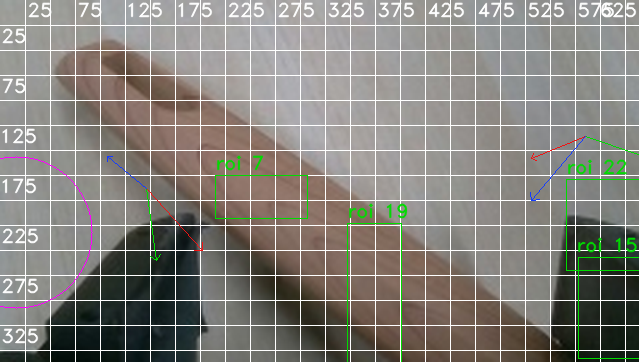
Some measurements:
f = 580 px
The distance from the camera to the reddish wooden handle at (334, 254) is 9.5 centimeters.
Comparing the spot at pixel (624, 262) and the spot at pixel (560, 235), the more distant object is the spot at pixel (560, 235).
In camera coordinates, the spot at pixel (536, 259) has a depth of 12.7 centimeters.
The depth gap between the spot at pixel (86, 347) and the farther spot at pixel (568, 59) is 8.1 centimeters.
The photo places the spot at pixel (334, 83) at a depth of 13.3 centimeters.
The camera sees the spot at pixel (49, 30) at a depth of 12.8 centimeters.
